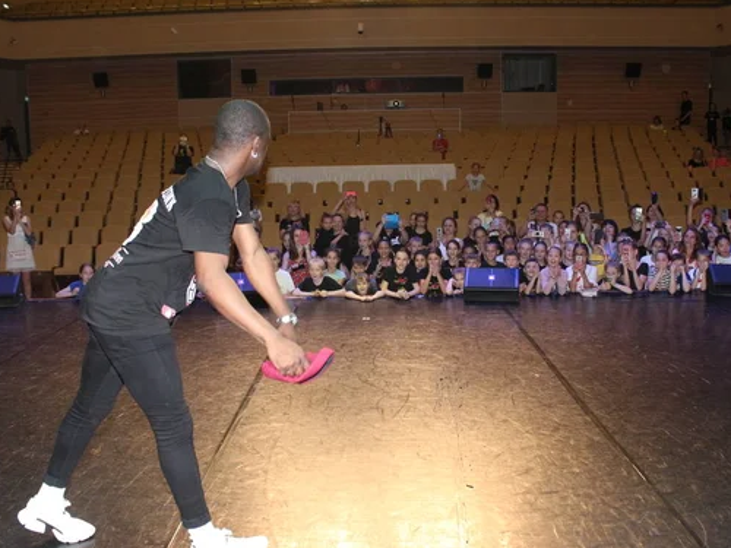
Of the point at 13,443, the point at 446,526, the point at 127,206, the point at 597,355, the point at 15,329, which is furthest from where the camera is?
the point at 127,206

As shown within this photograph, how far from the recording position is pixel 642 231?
10307 millimetres

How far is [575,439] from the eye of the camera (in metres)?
4.19

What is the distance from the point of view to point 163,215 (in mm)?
2849

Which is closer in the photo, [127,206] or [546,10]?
[127,206]

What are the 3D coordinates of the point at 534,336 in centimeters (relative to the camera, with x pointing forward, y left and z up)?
(670, -135, -50)

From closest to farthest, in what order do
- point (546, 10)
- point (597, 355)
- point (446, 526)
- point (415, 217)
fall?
1. point (446, 526)
2. point (597, 355)
3. point (415, 217)
4. point (546, 10)

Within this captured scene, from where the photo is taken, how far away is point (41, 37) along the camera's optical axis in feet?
61.0

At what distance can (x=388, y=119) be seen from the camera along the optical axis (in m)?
20.0

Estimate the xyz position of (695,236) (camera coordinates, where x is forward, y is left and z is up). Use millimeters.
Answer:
(9269, -3653, 422)

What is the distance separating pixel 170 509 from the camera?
11.3 ft

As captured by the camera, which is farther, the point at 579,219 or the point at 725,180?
the point at 725,180

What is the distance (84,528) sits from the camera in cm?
317

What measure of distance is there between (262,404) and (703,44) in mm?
16704

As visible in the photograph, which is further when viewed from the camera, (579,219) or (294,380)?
(579,219)

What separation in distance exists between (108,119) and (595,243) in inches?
574

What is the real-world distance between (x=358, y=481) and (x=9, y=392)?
2.74 m

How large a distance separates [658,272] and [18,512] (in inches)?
282

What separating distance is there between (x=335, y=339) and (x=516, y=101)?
1500cm

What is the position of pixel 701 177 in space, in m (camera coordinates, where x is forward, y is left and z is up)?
(13.12, -5.27, 1.51)

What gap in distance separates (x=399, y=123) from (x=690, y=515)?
17.3 meters

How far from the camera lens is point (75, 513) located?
3.42 metres

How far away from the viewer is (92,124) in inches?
819
